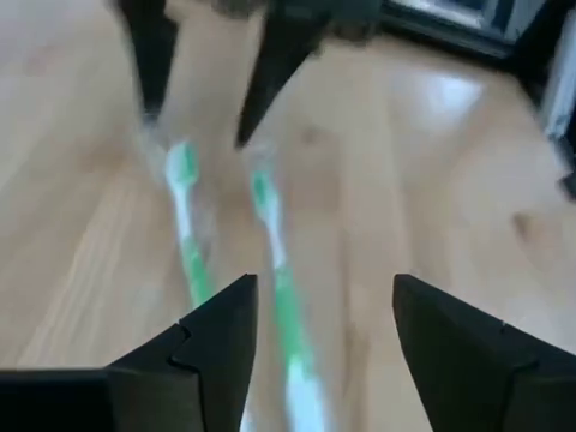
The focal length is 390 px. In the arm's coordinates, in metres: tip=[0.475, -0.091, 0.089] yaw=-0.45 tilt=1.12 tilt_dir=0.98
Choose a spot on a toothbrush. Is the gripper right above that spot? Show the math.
Toothbrush: pixel (305, 394)
Where the gripper would land: (258, 393)
Gap right in the image ≈ 0.022 m
Gap up in the image ≈ 0.001 m
Image right, in the arm's axes = (cos(yaw), sin(yaw)) = (cos(-0.45), sin(-0.45)) = (0.900, -0.435)
Image up, in the arm's axes = (-sin(yaw), cos(yaw)) = (0.435, 0.900)
Move = gap right × image right + gap up × image up = 0.022 × (0.900, -0.435) + 0.001 × (0.435, 0.900) = (0.020, -0.009) m
Goal = tip + move = (0.475, -0.091) + (0.020, -0.009) = (0.495, -0.100) m
Length of the move = √(0.020² + (-0.009)²) = 0.022 m
Lined up (within 0.02 m)? 0.022 ≥ 0.02, so no
